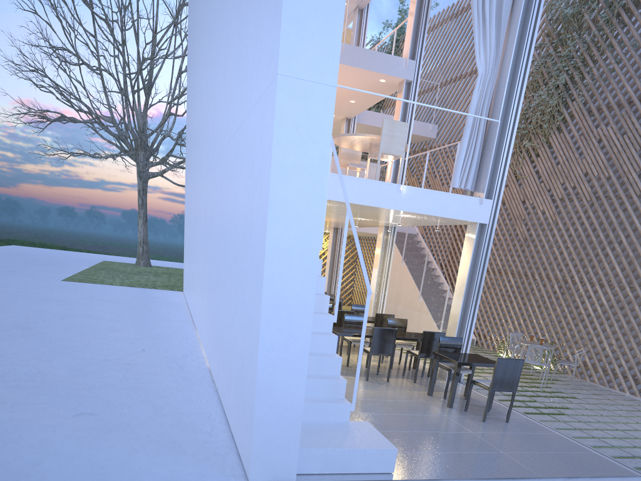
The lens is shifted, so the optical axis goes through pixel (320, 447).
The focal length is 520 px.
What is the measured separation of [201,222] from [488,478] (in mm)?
3715

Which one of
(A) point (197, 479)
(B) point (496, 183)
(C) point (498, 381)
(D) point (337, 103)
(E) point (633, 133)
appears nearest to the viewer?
(A) point (197, 479)

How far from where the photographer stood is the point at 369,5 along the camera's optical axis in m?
6.31

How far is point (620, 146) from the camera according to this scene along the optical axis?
471 centimetres

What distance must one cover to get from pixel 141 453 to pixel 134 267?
12414mm

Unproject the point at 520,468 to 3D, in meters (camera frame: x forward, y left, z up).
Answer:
(2.55, -0.99, -0.10)

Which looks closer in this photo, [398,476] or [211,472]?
[211,472]

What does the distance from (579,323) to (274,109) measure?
14.7ft

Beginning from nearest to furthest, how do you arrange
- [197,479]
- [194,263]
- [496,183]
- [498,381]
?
[197,479] < [498,381] < [496,183] < [194,263]

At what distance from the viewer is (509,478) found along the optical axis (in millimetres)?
2447

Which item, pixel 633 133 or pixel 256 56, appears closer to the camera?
pixel 256 56

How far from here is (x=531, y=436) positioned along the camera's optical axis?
3085 mm

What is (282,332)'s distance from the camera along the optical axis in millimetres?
1874

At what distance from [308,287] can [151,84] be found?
1435 cm

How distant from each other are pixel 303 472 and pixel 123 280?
8676mm

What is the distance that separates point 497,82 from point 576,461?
2813 millimetres

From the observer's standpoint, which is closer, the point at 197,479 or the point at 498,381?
the point at 197,479

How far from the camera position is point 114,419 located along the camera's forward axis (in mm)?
2591

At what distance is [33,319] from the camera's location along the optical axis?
4.87 meters

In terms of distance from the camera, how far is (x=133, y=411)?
274 cm

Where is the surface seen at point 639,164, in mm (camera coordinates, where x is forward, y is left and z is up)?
(4540, -2812, 2496)

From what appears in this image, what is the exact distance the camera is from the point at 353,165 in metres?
4.29

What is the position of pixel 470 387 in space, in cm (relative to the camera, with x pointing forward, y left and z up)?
(340, -99, 39)
